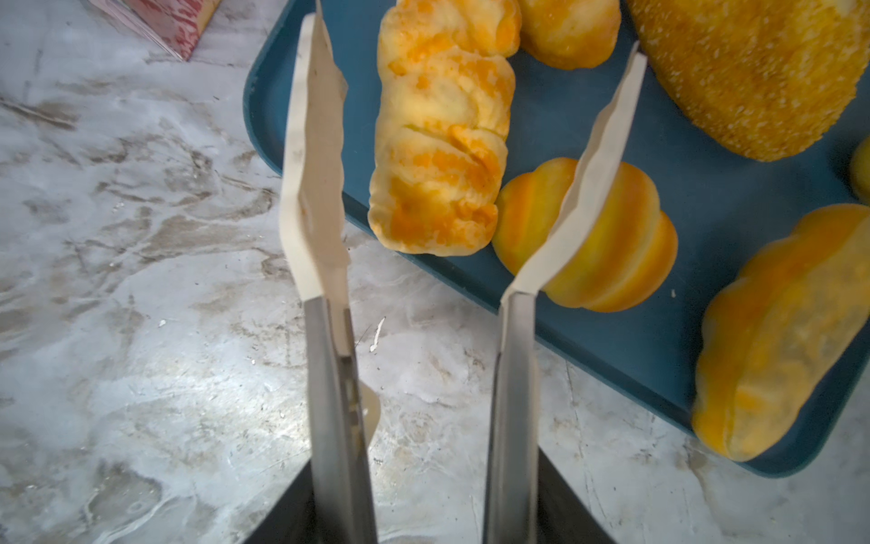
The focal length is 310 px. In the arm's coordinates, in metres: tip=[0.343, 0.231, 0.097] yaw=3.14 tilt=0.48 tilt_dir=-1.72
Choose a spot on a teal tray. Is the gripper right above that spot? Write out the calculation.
Teal tray: pixel (735, 202)
Going straight down, the gripper lands at: (414, 366)
Gap right in the image ≈ 0.194 m
Gap up in the image ≈ 0.088 m
Image right, in the arm's axes = (cos(yaw), sin(yaw)) = (cos(3.14), sin(3.14)) = (-1.000, 0.002)
Image up, in the arm's axes = (-sin(yaw), cos(yaw)) = (-0.002, -1.000)
Move = gap right * image right + gap up * image up = 0.194 * (-1.000, 0.002) + 0.088 * (-0.002, -1.000) = (-0.194, -0.088) m
Target = tip + move = (0.343, 0.231) + (-0.194, -0.088) = (0.149, 0.143) m
Length of the move = sqrt((-0.194)^2 + (-0.088)^2) = 0.213 m
Lined up (within 0.02 m)? 0.213 >= 0.02, so no
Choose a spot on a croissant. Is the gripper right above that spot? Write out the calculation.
Croissant: pixel (445, 42)
Going straight down, the gripper lands at: (414, 366)
Gap right in the image ≈ 0.011 m
Gap up in the image ≈ 0.134 m
Image right, in the arm's axes = (cos(yaw), sin(yaw)) = (cos(3.14), sin(3.14)) = (-1.000, 0.002)
Image up, in the arm's axes = (-sin(yaw), cos(yaw)) = (-0.002, -1.000)
Move = gap right * image right + gap up * image up = 0.011 * (-1.000, 0.002) + 0.134 * (-0.002, -1.000) = (-0.011, -0.134) m
Target = tip + move = (0.343, 0.231) + (-0.011, -0.134) = (0.332, 0.097) m
Length of the move = sqrt((-0.011)^2 + (-0.134)^2) = 0.134 m
Lined up (within 0.02 m)? 0.134 >= 0.02, so no
